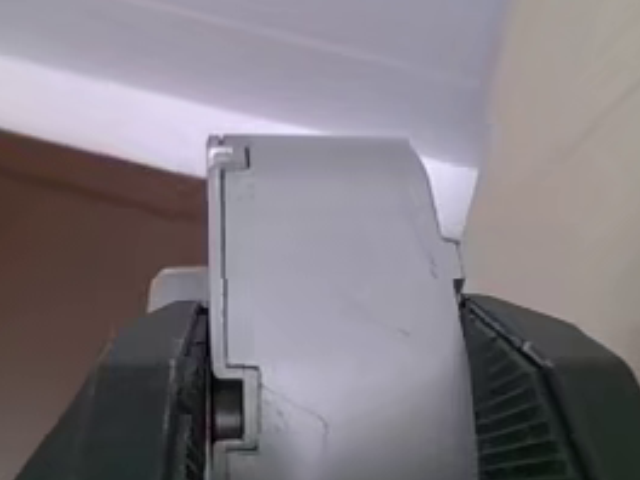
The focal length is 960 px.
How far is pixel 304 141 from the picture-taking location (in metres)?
0.108

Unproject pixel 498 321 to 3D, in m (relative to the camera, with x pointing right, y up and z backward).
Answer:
(0.016, -0.007, -0.089)

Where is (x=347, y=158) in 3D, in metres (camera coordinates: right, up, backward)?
(0.003, 0.009, -0.106)

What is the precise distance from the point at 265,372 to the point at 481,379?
0.064 feet

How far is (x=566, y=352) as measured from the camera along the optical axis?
3.20 inches

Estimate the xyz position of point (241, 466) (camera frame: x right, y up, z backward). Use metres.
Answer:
(-0.007, -0.020, -0.084)

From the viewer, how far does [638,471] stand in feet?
0.227

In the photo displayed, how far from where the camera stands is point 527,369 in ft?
0.257

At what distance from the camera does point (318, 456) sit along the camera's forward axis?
85mm

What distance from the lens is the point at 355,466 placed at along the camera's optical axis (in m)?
0.085

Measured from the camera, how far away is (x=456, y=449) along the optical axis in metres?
0.087

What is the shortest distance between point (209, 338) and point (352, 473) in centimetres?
1.8

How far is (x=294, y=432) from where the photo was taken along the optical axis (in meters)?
0.085

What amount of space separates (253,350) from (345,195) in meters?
0.022

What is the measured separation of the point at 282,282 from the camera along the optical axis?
9.2cm
